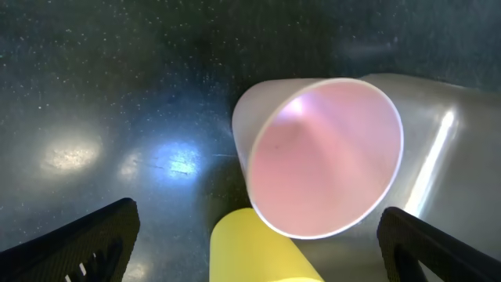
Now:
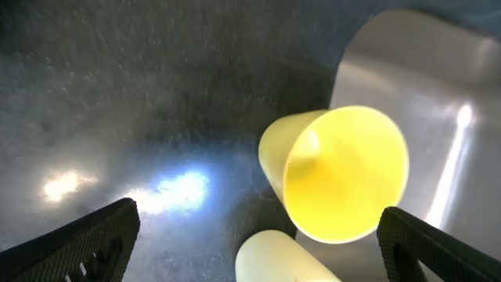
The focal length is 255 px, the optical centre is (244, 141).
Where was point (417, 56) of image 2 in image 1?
hidden
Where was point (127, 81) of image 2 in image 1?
[59, 210]
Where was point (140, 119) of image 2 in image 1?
hidden
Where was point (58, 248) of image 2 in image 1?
on the gripper
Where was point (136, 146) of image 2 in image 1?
hidden
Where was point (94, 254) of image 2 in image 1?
on the gripper
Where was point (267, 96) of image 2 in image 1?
[214, 195]
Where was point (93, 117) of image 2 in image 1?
hidden
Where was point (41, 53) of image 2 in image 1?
out of view
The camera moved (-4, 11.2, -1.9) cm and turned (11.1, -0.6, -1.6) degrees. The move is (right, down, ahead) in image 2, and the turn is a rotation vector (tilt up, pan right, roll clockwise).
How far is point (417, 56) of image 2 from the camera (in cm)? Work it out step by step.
In image 1: hidden, so can't triangulate
Depth by eye ≈ 23.5 cm
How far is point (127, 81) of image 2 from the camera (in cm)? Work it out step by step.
In image 1: (59, 210)
Lens distortion: small
Without the rotation = (59, 210) rotated by (-11.1, 0.6, 1.6) degrees = (47, 260)
Disparity in y = 260 - 81 = 179 px
Pixels from centre = 260 - 141 = 119 px
Depth = (focal length × move down - pixels from centre × move ahead) / disparity = (255 × 11.2 - 119 × (-1.9)) / 179 = (2856 - (-226.1)) / 179 = 3082.1 / 179 = 17.2 cm
